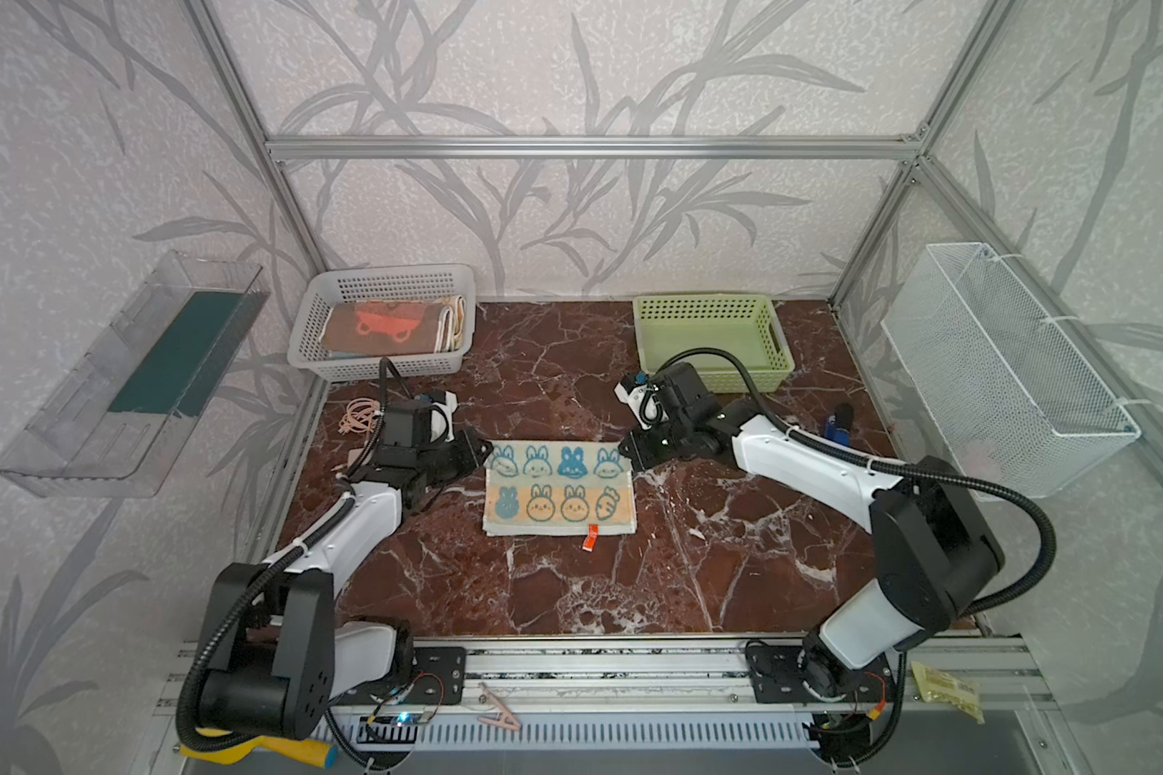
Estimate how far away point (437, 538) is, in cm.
89.2
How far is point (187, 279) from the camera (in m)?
0.799
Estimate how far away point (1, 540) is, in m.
0.538
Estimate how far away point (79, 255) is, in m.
0.623
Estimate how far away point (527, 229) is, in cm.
114.5
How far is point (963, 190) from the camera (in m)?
0.900
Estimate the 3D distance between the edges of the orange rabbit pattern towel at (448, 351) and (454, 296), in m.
0.123
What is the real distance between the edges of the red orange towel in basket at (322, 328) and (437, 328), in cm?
24.6
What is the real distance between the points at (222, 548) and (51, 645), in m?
0.292
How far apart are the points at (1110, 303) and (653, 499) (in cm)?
67.9
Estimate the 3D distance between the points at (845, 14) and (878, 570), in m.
0.819
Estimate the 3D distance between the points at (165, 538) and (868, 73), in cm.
132.9
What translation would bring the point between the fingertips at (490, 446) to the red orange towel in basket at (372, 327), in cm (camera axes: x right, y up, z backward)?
-27.8, 21.1, -20.8
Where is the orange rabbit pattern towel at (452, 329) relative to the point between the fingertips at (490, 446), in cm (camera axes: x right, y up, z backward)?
-10.9, 20.8, -20.2
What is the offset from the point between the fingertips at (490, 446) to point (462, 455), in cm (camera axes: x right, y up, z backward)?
-2.7, 0.5, 10.0
